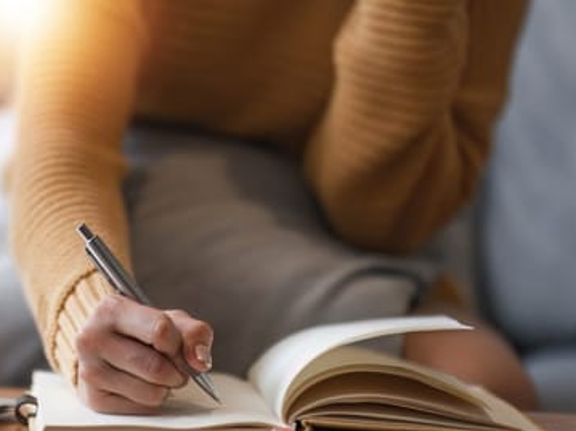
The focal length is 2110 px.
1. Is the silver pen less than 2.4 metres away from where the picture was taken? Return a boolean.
true
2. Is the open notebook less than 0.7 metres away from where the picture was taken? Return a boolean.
false
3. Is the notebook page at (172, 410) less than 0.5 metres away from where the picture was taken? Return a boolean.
false
